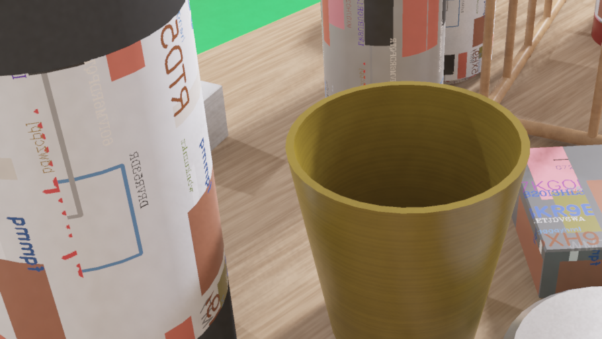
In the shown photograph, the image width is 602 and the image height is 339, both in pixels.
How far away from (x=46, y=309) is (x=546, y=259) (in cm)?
19.8

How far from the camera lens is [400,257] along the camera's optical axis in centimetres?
28.3

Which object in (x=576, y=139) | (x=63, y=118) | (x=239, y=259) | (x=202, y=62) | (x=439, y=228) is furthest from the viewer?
(x=202, y=62)

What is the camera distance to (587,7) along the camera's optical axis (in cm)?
59.3

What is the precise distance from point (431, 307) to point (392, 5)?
171mm

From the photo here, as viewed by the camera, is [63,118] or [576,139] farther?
[576,139]

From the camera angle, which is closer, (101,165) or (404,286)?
(101,165)

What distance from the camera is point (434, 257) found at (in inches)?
11.15

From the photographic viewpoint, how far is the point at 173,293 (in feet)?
0.910

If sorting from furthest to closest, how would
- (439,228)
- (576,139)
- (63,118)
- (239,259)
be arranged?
(576,139) > (239,259) > (439,228) > (63,118)

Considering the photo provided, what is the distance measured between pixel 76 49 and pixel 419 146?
0.552ft

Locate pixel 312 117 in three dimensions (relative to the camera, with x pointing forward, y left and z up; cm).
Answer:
(32.4, -0.4, 2.0)

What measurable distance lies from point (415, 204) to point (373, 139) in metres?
0.036

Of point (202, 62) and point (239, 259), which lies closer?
point (239, 259)

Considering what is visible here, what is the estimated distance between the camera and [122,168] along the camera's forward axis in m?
0.243

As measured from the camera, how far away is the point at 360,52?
43.2 centimetres

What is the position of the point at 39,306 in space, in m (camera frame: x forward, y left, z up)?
(0.264, 0.082, -0.043)

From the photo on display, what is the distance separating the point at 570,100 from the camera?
49.0 centimetres

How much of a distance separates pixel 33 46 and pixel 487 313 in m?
0.221

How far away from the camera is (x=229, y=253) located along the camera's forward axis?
0.395 metres

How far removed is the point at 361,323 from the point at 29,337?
118mm

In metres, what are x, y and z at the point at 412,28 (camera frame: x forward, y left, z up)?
(0.423, -0.056, 0.070)

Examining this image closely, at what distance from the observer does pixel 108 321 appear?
0.883 feet
